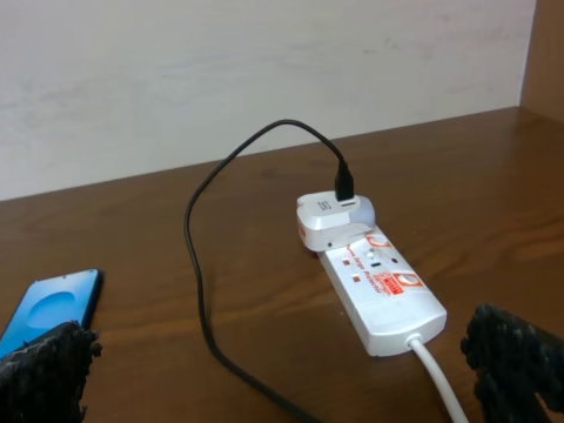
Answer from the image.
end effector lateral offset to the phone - 19.7 cm left.
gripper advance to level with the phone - 22.3 cm.
